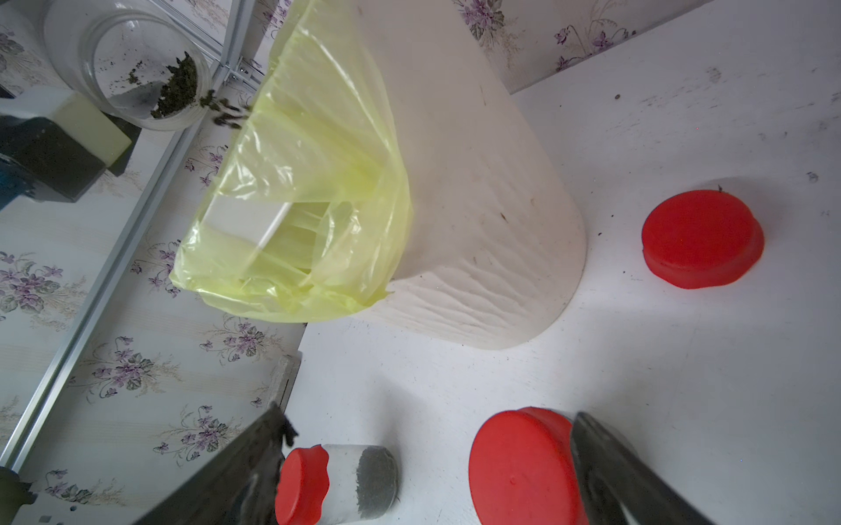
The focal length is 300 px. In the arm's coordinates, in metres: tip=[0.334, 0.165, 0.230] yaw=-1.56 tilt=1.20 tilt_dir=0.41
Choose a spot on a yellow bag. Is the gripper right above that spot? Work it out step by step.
Yellow bag: at (313, 162)
Spot straight below the gripper: (555, 443)
Offset right in the image ≈ -0.013 m
Offset up in the image ≈ 0.086 m
Image right, in the arm's axes = (cos(yaw), sin(yaw)) = (cos(-1.56), sin(-1.56)) = (0.011, -1.000)
Image up, in the arm's axes = (-sin(yaw), cos(yaw)) = (1.000, 0.011)
Move = offset right × image right + offset up × image up = -0.013 × (0.011, -1.000) + 0.086 × (1.000, 0.011) = (0.086, 0.014) m
Goal = tip + move = (0.334, 0.165) + (0.086, 0.014) = (0.420, 0.179) m
Distance to move = √(0.086² + 0.014²) = 0.087 m
Lined up (within 0.02 m)? 0.087 ≥ 0.02, so no
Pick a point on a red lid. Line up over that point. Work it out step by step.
Red lid: at (702, 230)
Spot straight below the gripper: (555, 443)
Offset right in the image ≈ 0.099 m
Offset up in the image ≈ 0.131 m
Image right, in the arm's axes = (cos(yaw), sin(yaw)) = (cos(-1.56), sin(-1.56)) = (0.011, -1.000)
Image up, in the arm's axes = (-sin(yaw), cos(yaw)) = (1.000, 0.011)
Move = offset right × image right + offset up × image up = 0.099 × (0.011, -1.000) + 0.131 × (1.000, 0.011) = (0.132, -0.098) m
Goal = tip + move = (0.334, 0.165) + (0.132, -0.098) = (0.466, 0.067) m
Distance to move = √(0.132² + (-0.098)²) = 0.164 m
Already lined up (within 0.02 m)? 0.164 ≥ 0.02, so no
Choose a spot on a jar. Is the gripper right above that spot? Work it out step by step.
Jar: at (337, 485)
Spot straight below the gripper: (555, 443)
Offset right in the image ≈ -0.269 m
Offset up in the image ≈ -0.029 m
Image right, in the arm's axes = (cos(yaw), sin(yaw)) = (cos(-1.56), sin(-1.56)) = (0.011, -1.000)
Image up, in the arm's axes = (-sin(yaw), cos(yaw)) = (1.000, 0.011)
Move = offset right × image right + offset up × image up = -0.269 × (0.011, -1.000) + (-0.029) × (1.000, 0.011) = (-0.032, 0.269) m
Goal = tip + move = (0.334, 0.165) + (-0.032, 0.269) = (0.302, 0.434) m
Distance to move = √((-0.032)² + 0.269²) = 0.271 m
Lined up (within 0.02 m)? 0.271 ≥ 0.02, so no
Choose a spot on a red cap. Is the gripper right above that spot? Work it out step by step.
Red cap: at (305, 482)
Spot straight below the gripper: (555, 443)
Offset right in the image ≈ -0.274 m
Offset up in the image ≈ -0.026 m
Image right, in the arm's axes = (cos(yaw), sin(yaw)) = (cos(-1.56), sin(-1.56)) = (0.011, -1.000)
Image up, in the arm's axes = (-sin(yaw), cos(yaw)) = (1.000, 0.011)
Move = offset right × image right + offset up × image up = -0.274 × (0.011, -1.000) + (-0.026) × (1.000, 0.011) = (-0.029, 0.274) m
Goal = tip + move = (0.334, 0.165) + (-0.029, 0.274) = (0.305, 0.439) m
Distance to move = √((-0.029)² + 0.274²) = 0.276 m
Lined up (within 0.02 m)? 0.276 ≥ 0.02, so no
